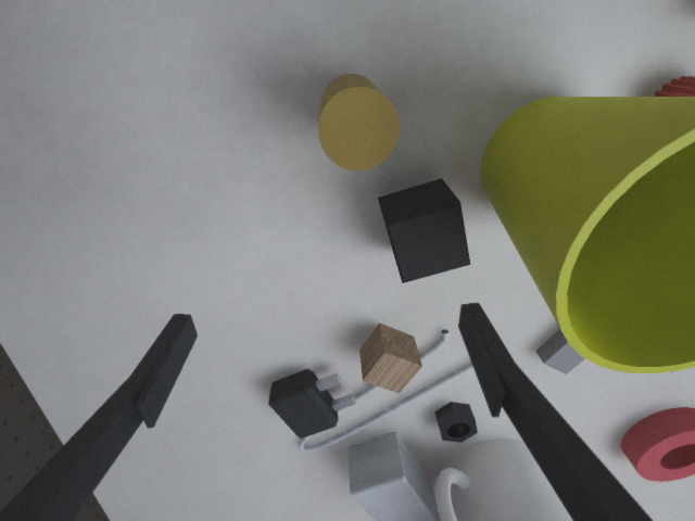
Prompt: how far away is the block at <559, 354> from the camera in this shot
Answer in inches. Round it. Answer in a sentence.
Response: The estimated depth of the block at <559, 354> from the camera is 9 inches.

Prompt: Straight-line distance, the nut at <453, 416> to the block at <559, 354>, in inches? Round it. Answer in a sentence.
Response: The nut at <453, 416> and the block at <559, 354> sit about 3 inches from each other.

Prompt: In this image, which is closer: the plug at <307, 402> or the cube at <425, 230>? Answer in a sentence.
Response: Of the plug at <307, 402> and the cube at <425, 230>, the one in front from the camera's view is the cube.

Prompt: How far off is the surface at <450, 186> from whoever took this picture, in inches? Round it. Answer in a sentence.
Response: From the viewpoint of this photo, the surface at <450, 186> is 8 inches away.

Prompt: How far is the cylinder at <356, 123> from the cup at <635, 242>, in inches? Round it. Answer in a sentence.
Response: Going straight from the cylinder at <356, 123> to the cup at <635, 242> covers 5 inches.

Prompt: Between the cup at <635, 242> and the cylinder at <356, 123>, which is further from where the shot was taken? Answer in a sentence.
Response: Ranking the cylinder at <356, 123> and the cup at <635, 242> by depth, the farther comes out as the cup.

